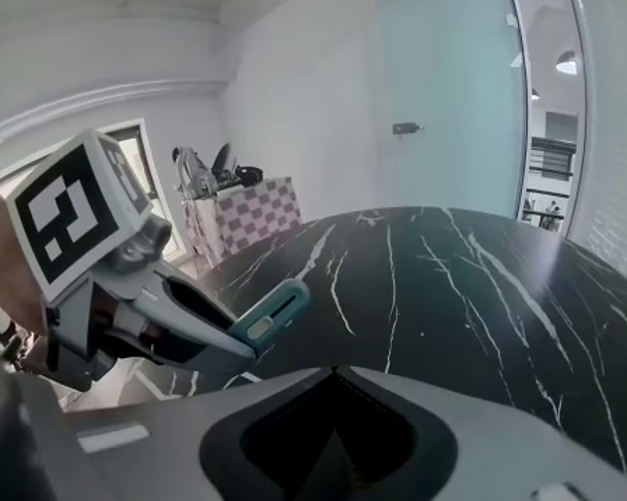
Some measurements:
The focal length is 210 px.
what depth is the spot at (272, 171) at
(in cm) ~242.4 centimeters
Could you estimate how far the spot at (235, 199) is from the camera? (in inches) ~51.8 inches
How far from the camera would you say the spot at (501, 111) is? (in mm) ~895 millimeters
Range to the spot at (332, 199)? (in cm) ~205.5 centimeters
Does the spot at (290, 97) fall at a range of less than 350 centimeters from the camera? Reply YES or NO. YES
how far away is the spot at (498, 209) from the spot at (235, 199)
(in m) ~1.808 meters
